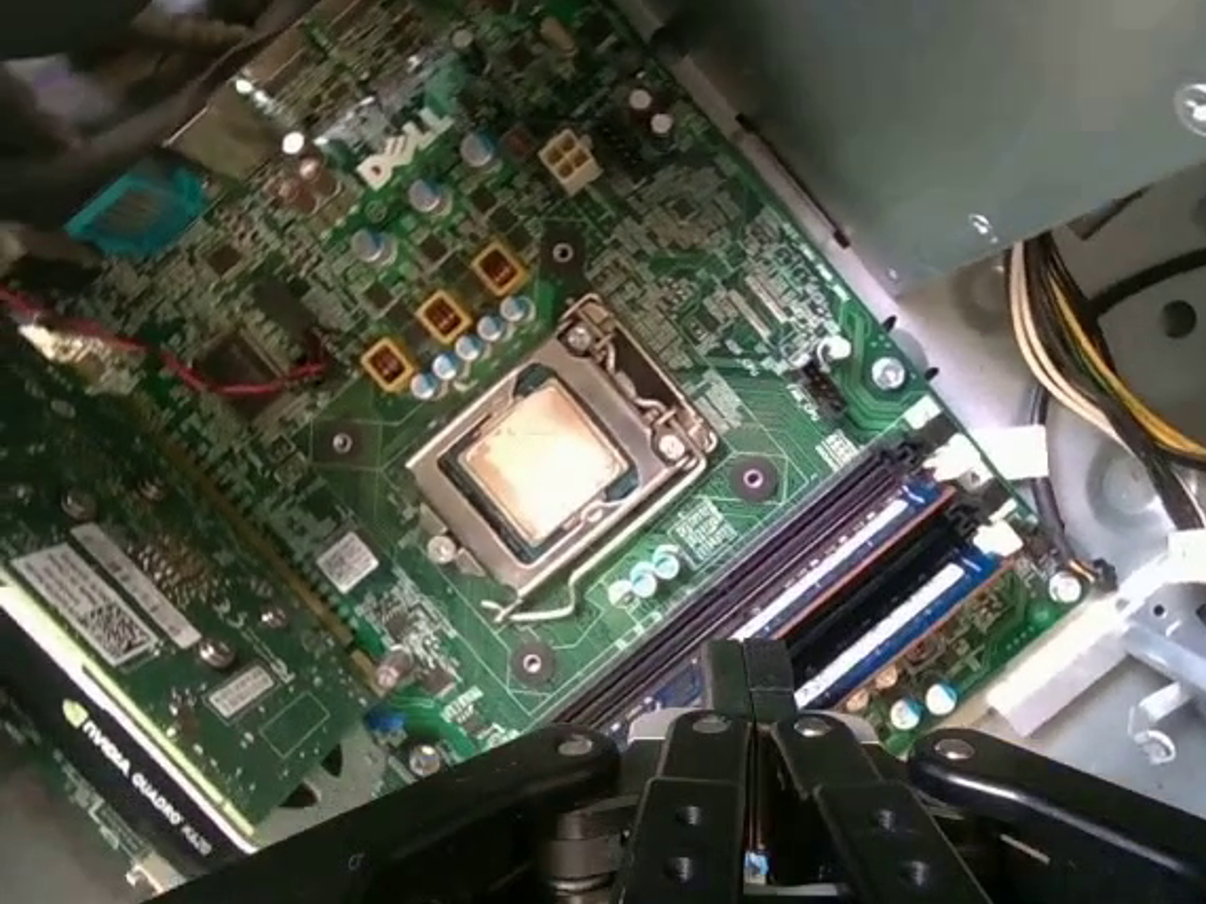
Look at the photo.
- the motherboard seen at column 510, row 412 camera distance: 20.9 cm
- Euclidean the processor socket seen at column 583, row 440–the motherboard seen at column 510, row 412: 2.0 cm
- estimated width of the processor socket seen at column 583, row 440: 4.8 cm
